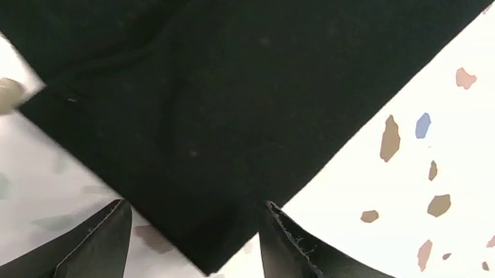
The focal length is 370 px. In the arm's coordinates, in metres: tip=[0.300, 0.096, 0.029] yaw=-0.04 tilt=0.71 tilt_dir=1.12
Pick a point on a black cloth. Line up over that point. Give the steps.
Black cloth: pixel (212, 53)
Where the gripper would land: (179, 192)
Error right in the image ≈ 0.015 m
Error up in the image ≈ 0.062 m
Image right, in the arm's axes = (cos(yaw), sin(yaw)) = (cos(-0.04), sin(-0.04)) = (0.999, -0.040)
Image up, in the arm's axes = (-sin(yaw), cos(yaw)) = (0.040, 0.999)
Move = error right * image right + error up * image up = 0.015 * (0.999, -0.040) + 0.062 * (0.040, 0.999) = (0.017, 0.061) m
Goal = tip + move = (0.300, 0.096) + (0.017, 0.061) = (0.317, 0.157) m
Distance to move = sqrt(0.017^2 + 0.061^2) = 0.063 m
Already lined up (within 0.02 m)? 0.063 >= 0.02, so no
